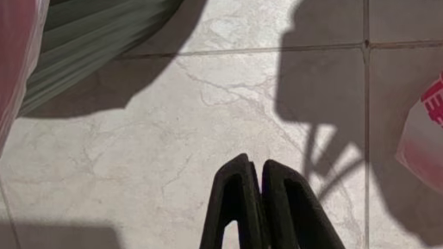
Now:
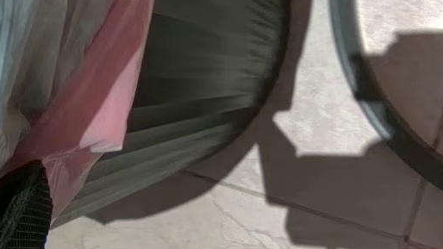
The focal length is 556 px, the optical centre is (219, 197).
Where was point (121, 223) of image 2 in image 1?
[112, 124]
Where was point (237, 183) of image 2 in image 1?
[201, 49]
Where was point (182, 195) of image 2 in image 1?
[157, 78]
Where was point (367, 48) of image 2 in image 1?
out of view
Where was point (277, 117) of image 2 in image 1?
out of view
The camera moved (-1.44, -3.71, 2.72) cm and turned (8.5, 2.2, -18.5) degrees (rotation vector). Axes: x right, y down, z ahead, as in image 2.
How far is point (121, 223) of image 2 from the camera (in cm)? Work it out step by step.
Match in image 1: (112, 124)
Lens distortion: small
Corrected for the turn = (112, 124) rotated by (-8.5, -2.2, 18.5) degrees = (107, 172)
Parallax in y = 172 − 223 = -51 px
Pixels from centre = 172 − 197 = -25 px
Depth = (focal length × move down − pixels from centre × move ahead) ÷ parallax = (556 × (-3.71) − (-25) × 2.72) ÷ (-51) = (-2062.76 − (-68)) ÷ (-51) = -1994.76 ÷ (-51) = 39.1 cm
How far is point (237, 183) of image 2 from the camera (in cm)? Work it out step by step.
Match in image 1: (201, 49)
Lens distortion: small
Corrected for the turn = (201, 49) rotated by (-8.5, -2.2, 18.5) degrees = (214, 132)
Parallax in y = 132 − 183 = -51 px
Pixels from centre = 132 − 197 = -65 px
Depth = (focal length × move down − pixels from centre × move ahead) ÷ parallax = (556 × (-3.71) − (-65) × 2.72) ÷ (-51) = (-2062.76 − (-176.8)) ÷ (-51) = -1885.96 ÷ (-51) = 37.0 cm
